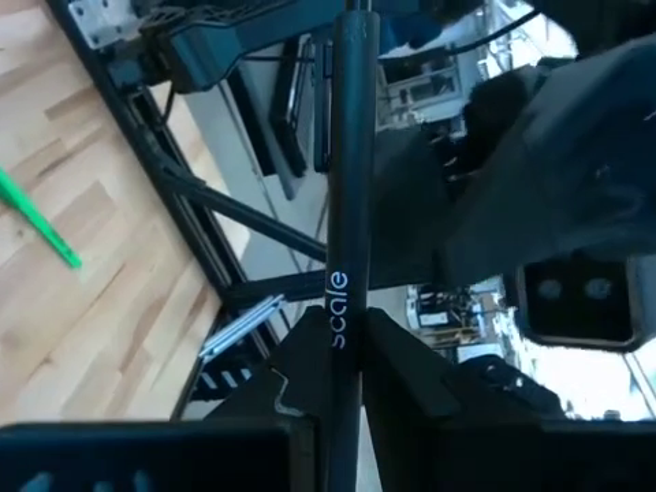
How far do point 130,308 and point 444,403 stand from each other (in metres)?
0.512

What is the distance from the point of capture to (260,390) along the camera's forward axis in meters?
0.064

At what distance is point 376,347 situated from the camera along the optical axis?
0.088 metres

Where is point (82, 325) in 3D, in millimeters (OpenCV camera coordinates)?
(-251, 82, 436)

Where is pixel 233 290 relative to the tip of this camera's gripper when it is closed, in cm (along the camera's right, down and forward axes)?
(-15.7, 5.1, 59.2)

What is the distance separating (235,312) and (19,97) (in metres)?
0.417

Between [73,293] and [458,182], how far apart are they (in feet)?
1.340

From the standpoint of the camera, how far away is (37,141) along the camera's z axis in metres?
0.421

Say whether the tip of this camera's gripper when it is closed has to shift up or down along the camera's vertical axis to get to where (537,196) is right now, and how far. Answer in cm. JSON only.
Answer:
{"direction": "up", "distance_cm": 3.3}

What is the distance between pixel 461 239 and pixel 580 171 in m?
0.041

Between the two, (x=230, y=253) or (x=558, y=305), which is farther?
(x=230, y=253)

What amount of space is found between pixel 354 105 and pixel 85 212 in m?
0.457

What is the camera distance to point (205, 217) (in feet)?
2.176

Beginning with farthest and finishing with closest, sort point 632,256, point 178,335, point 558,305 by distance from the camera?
1. point 178,335
2. point 558,305
3. point 632,256

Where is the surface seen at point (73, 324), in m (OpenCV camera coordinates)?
(-0.254, 0.078, 0.425)

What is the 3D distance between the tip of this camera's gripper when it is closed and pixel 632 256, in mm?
89

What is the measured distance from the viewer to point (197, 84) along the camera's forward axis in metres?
0.485

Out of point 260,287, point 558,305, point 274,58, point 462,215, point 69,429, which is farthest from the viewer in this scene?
point 274,58

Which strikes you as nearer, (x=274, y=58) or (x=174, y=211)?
(x=174, y=211)

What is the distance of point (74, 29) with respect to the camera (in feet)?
1.566

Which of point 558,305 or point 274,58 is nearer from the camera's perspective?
point 558,305

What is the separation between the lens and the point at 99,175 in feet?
1.625

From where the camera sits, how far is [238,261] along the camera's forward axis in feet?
2.415

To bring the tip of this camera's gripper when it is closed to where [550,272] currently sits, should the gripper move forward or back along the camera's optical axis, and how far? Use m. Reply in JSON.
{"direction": "forward", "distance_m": 0.082}

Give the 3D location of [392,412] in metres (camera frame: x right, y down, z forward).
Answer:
(0.012, 0.030, 0.080)

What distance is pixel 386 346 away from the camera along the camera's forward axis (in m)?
0.085

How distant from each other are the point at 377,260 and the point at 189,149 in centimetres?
60.3
